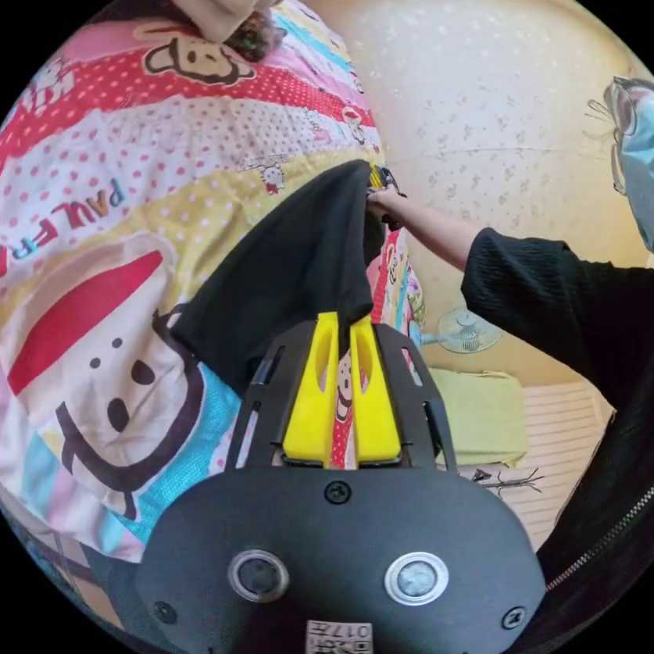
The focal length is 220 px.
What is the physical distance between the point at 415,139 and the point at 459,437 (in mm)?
2390

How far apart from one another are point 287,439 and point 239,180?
0.29 m

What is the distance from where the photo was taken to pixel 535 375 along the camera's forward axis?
72.76 inches

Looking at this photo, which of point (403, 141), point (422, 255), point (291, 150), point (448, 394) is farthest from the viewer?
point (448, 394)

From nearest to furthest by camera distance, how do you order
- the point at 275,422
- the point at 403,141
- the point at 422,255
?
the point at 275,422
the point at 403,141
the point at 422,255

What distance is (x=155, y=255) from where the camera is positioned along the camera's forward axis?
5.94 inches

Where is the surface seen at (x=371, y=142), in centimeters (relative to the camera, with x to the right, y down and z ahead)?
(19.5, -89.0, 82.4)

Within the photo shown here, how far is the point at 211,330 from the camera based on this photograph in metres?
0.20

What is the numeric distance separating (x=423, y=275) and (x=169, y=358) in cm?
169.8

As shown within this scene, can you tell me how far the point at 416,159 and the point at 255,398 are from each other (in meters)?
1.50

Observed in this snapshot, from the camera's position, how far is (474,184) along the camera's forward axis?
982 millimetres

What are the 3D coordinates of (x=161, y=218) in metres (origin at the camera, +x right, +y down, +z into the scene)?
(-0.151, -0.094, 0.152)

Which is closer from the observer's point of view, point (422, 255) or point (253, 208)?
point (253, 208)

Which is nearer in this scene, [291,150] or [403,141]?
[291,150]

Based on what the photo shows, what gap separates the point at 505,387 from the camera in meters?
1.88

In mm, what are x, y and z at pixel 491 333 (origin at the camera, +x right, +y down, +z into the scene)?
(1028, 46, 1139)

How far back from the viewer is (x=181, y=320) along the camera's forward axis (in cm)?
17.2

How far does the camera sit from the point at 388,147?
1.02 m

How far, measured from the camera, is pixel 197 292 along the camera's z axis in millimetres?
187

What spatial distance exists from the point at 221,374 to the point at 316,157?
45.1 cm

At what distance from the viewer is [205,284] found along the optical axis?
192 mm

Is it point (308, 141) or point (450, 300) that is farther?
point (450, 300)

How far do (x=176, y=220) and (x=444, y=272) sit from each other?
1.69 m
